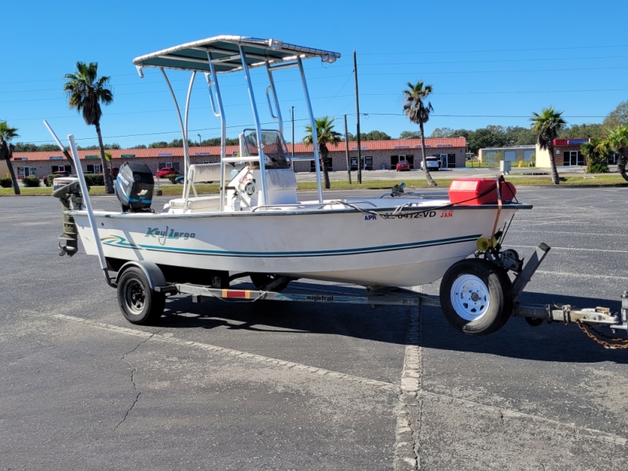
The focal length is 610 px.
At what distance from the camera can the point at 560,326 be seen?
256 inches

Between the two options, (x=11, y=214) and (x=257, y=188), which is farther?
(x=11, y=214)

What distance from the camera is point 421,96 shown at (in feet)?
140

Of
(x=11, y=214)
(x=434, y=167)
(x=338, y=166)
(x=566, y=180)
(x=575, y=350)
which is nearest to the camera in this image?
(x=575, y=350)

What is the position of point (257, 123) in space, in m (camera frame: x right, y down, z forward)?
(-0.63, -1.23, 6.69)

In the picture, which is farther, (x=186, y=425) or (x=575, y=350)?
(x=575, y=350)

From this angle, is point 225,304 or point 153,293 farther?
point 225,304

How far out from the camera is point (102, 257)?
7.63 metres

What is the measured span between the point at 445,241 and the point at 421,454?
2462 millimetres

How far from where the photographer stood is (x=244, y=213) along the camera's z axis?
6.23m

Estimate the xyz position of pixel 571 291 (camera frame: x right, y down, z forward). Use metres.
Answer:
(3.37, 0.73, 7.97)

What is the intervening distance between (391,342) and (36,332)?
4014mm

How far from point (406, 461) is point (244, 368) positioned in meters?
2.19

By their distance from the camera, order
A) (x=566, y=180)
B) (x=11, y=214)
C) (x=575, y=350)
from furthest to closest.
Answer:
(x=566, y=180), (x=11, y=214), (x=575, y=350)

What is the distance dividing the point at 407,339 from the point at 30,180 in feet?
203

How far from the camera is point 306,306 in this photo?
25.9 feet

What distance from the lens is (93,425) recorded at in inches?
173

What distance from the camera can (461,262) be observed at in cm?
548

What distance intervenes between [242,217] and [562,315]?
126 inches

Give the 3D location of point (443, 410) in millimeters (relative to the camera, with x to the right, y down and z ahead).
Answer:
(954, 1282, 4469)

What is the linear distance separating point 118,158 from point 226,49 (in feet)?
235

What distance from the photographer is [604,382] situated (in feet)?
16.1

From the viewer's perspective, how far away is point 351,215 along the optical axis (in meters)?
5.87
